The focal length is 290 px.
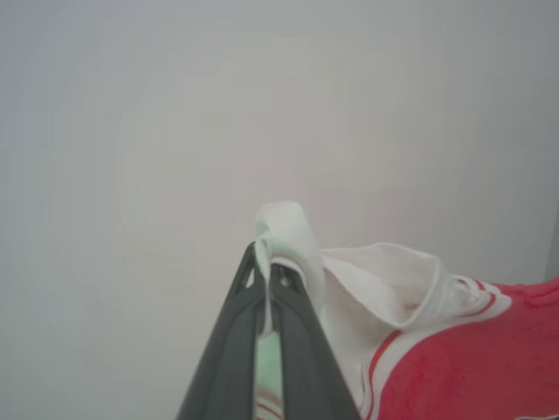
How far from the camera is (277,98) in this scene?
0.349m

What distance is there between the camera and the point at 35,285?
1.201 feet

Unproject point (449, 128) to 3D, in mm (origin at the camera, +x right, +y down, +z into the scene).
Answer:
(235, -113, 399)

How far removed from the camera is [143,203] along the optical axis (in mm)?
358

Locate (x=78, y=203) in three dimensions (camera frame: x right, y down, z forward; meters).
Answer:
(-0.249, -0.009, 0.341)

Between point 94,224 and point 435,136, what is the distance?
471 millimetres

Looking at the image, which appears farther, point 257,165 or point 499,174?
point 499,174

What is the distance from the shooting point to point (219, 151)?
35.4 centimetres

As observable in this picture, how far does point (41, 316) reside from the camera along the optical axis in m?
0.385

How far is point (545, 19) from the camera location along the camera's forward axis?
14.47 inches

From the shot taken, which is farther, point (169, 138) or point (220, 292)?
point (220, 292)

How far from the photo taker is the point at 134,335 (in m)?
0.408

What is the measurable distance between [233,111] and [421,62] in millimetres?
241

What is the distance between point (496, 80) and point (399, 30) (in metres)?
0.156

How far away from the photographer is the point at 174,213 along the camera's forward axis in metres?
0.370

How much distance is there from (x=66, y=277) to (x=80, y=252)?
4.6 cm

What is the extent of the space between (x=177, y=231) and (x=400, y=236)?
33.8 cm

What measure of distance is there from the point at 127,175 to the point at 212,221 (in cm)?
11.9

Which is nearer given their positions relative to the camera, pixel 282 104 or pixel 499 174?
pixel 282 104

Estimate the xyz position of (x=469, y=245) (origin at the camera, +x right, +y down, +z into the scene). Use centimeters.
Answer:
(32.6, 6.1, 48.9)

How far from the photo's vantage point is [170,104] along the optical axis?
1.092ft
